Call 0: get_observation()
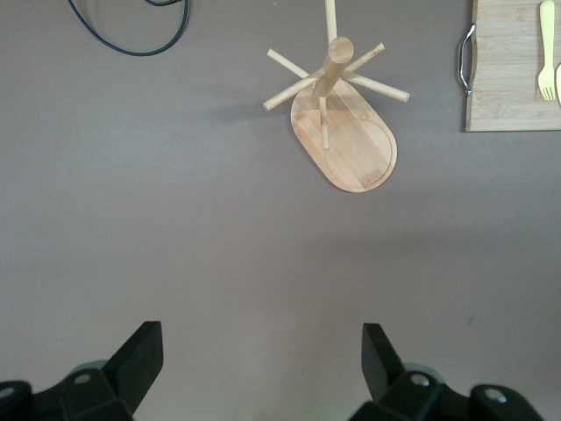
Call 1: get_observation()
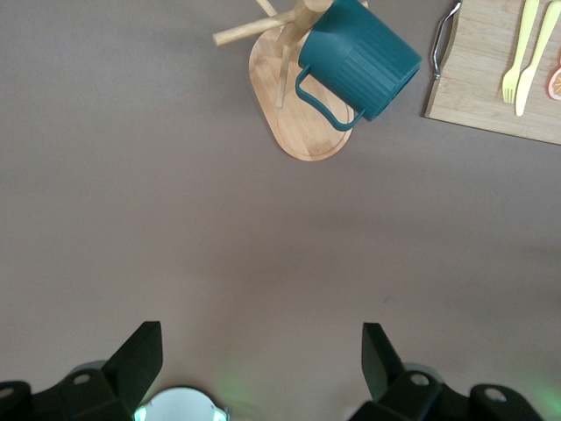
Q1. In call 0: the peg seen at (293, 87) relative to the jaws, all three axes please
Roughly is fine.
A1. 1 inch to the right; 7 inches up; 8 inches forward

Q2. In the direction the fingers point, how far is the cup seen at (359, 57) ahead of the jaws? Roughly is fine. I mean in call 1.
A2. 6 inches

